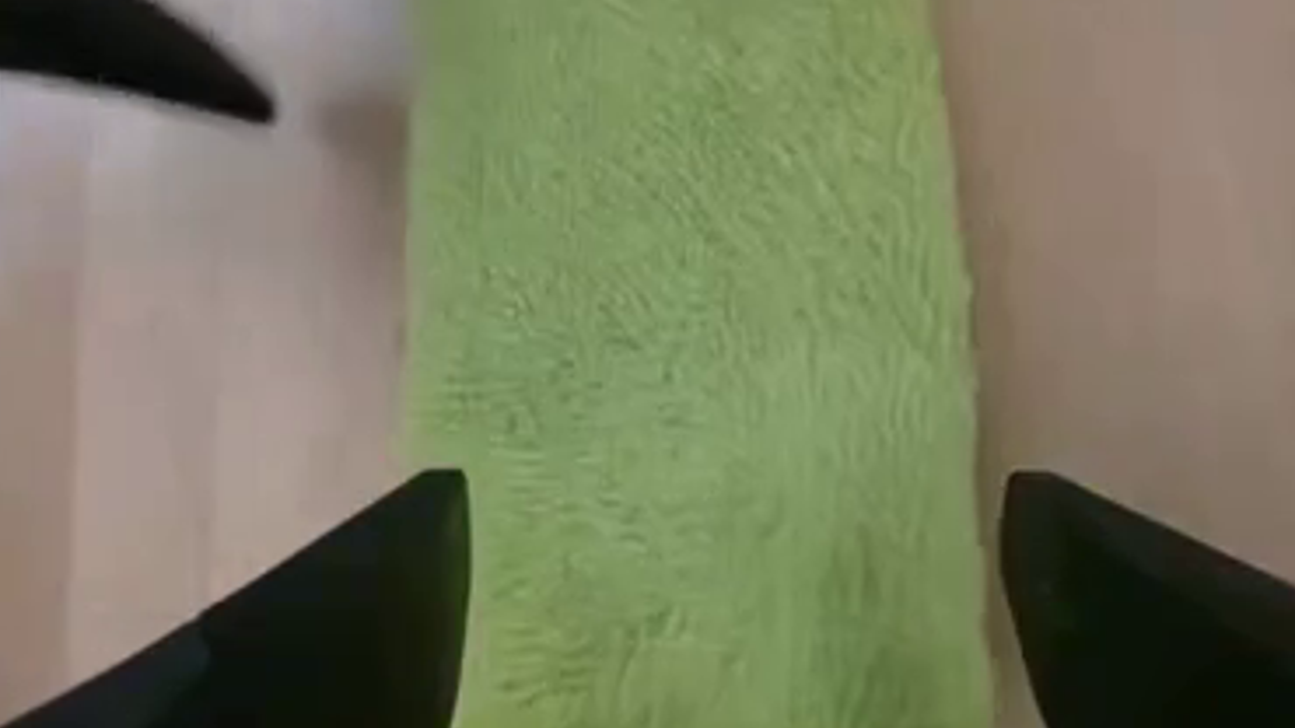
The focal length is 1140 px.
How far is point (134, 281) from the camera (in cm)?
27.0
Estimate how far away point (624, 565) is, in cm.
15.1
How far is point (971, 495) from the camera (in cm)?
14.3
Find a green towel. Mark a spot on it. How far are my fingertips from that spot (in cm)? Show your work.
Where the fingertips would meet: pixel (768, 533), depth: about 10.9 cm
Green towel: pixel (694, 393), depth: about 15.4 cm
Forward = object depth - fingertip depth = 15.4 - 10.9 = 4.5 cm
Right of the fingertips: about -0.6 cm
Down from the fingertips: about -1.1 cm
Distance = sqrt(forward^2 + right^2 + down^2) = sqrt(4.5^2 + (-0.6)^2 + (-1.1)^2) = 4.7 cm
